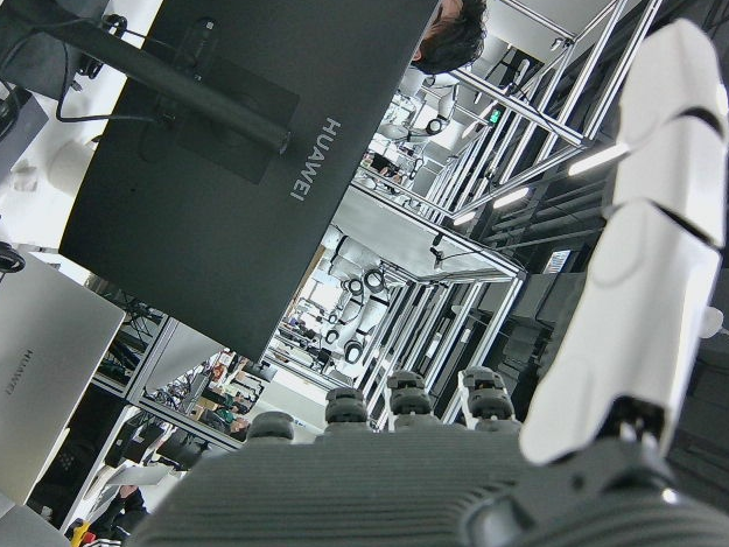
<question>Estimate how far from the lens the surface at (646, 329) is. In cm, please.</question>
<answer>About 7.6 cm.</answer>
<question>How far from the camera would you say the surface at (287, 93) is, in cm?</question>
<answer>About 66.5 cm.</answer>
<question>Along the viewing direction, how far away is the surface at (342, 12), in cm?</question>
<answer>About 65.5 cm.</answer>
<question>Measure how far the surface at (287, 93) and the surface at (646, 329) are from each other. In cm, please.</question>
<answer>About 64.6 cm.</answer>
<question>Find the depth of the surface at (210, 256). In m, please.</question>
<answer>About 0.689 m.</answer>
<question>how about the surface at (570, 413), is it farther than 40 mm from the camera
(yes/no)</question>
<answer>Yes.</answer>
